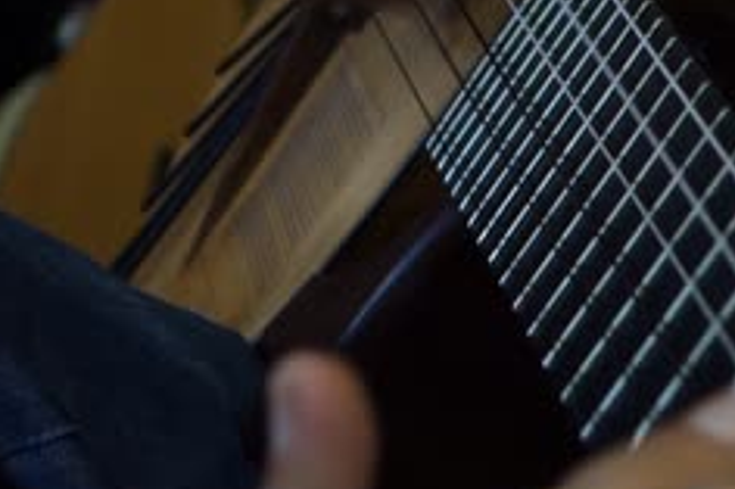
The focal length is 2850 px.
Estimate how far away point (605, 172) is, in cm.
57.7
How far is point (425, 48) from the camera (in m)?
0.732
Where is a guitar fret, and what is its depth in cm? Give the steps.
Position in the image: (534, 85)
Opposite edges: (484, 200), (599, 7)
Size in pixels = √((599 − 484)² + (200 − 7)²) = 225 px
True size ≈ 5.0 cm
Distance = focal length × true size ÷ size in pixels = 2850 × 5.0 ÷ 225 = 63.3 cm
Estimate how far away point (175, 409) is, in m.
0.694
